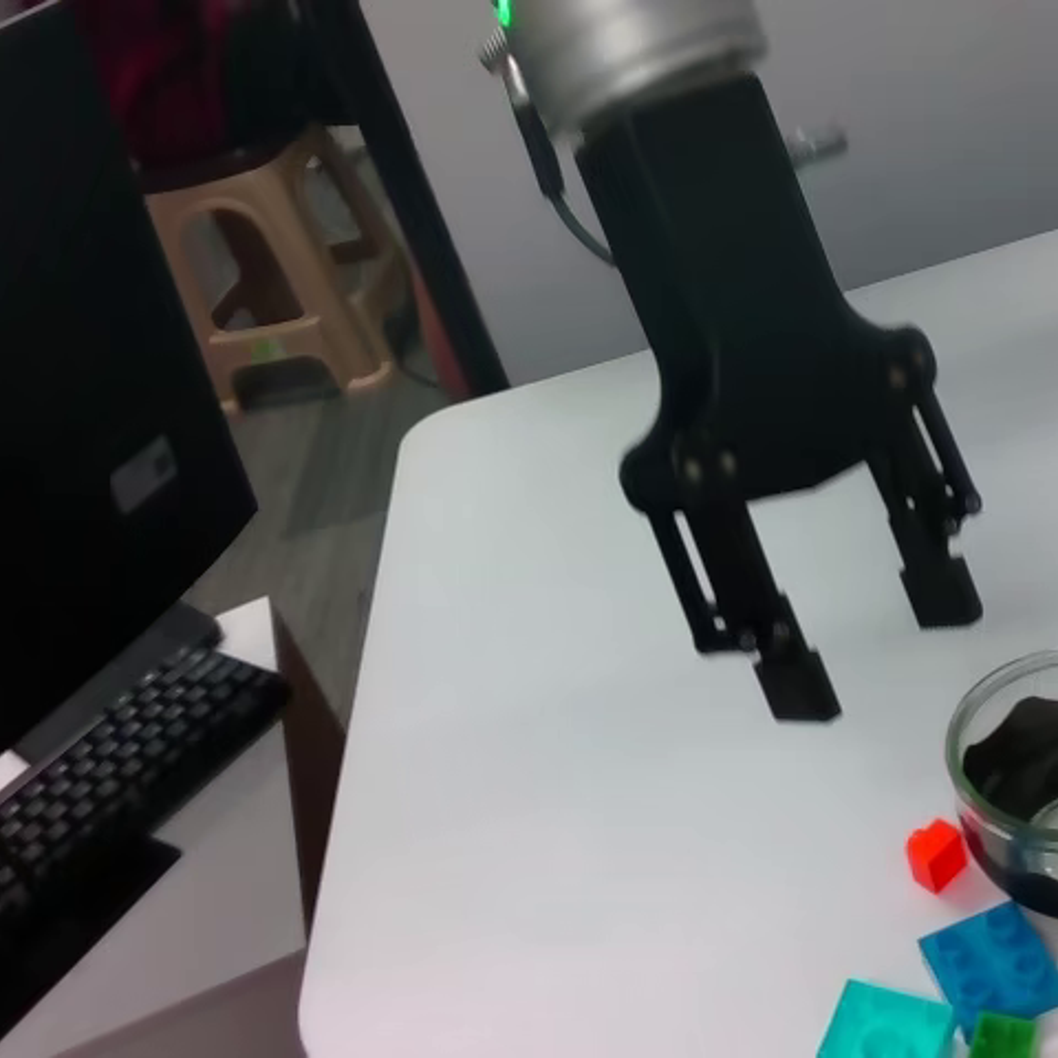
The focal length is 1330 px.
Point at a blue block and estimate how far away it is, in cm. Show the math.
Position in the image: (990, 959)
Edges: (944, 994), (1044, 948)
Size in pixels = √((1044 - 944)² + (994 - 948)²) = 110 px
True size ≈ 3.1 cm
Depth = focal length · true size / size in pixels = 1330 · 3.1 / 110 = 37.5 cm
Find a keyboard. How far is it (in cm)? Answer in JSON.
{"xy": [192, 715], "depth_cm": 87.7}
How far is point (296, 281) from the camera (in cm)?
251.5
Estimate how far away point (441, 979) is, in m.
0.435
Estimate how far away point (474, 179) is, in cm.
82.2
